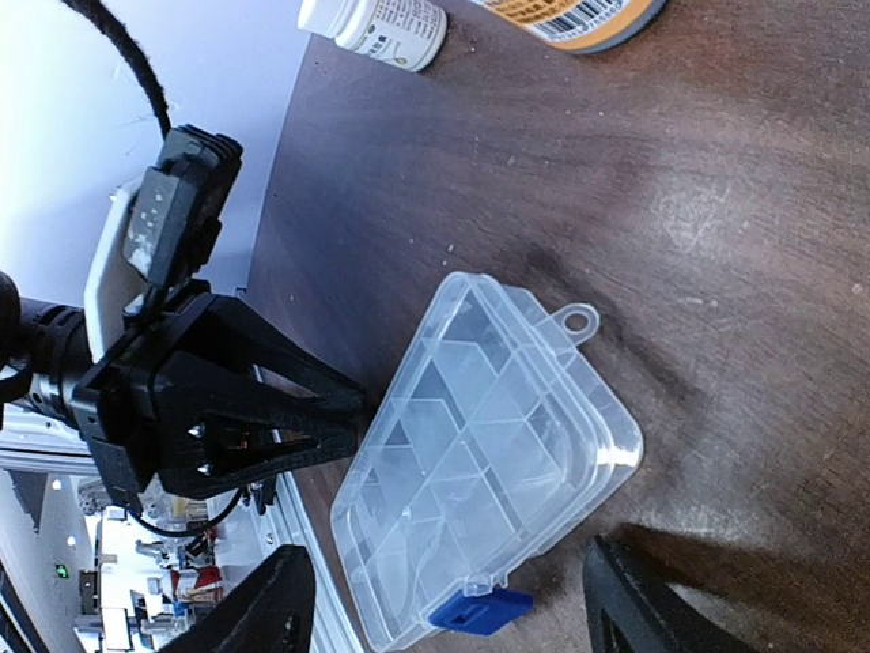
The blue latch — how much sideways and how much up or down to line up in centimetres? 0.8 right, 2.1 down
